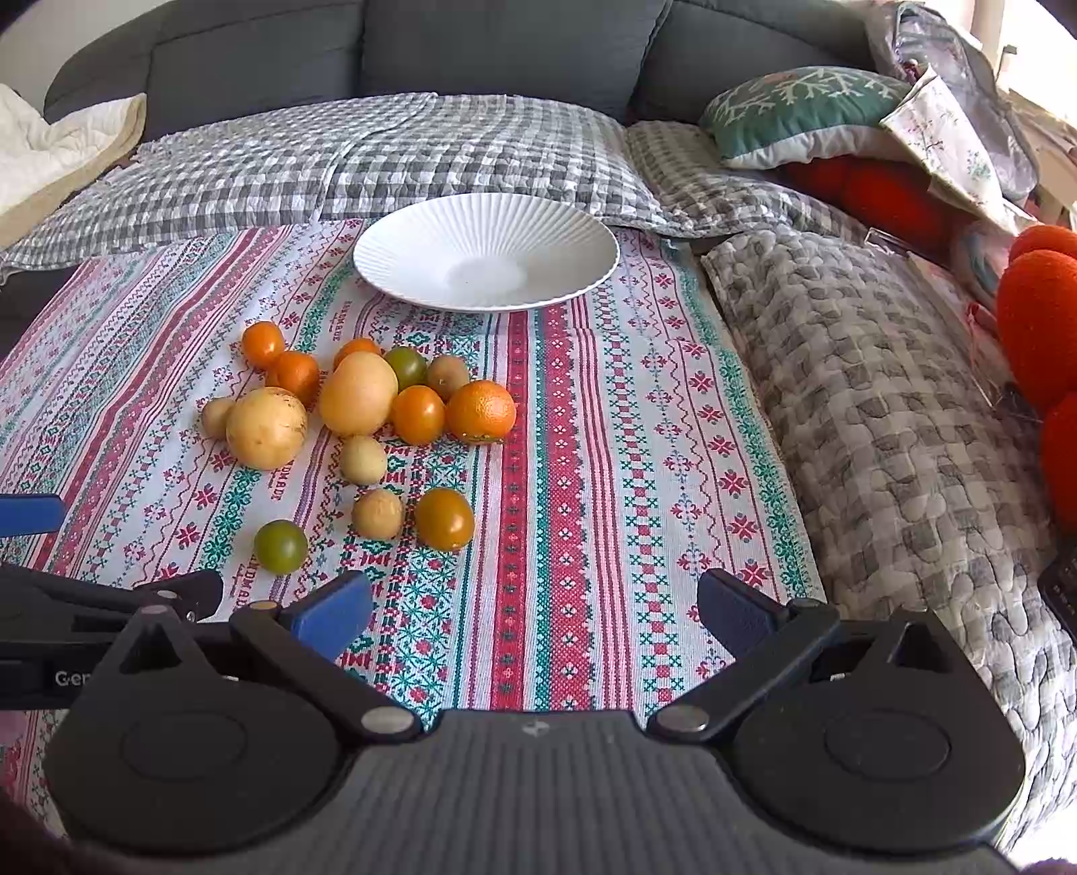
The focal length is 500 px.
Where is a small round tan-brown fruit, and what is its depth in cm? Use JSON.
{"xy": [379, 511], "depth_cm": 23.4}
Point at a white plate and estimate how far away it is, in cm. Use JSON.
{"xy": [472, 253], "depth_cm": 42.2}
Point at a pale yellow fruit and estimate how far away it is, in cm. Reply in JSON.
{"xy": [267, 421], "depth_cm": 25.2}
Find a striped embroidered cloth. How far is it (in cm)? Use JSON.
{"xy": [637, 472], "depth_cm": 27.8}
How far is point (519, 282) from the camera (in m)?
0.399
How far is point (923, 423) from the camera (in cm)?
24.0
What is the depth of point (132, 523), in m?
0.226
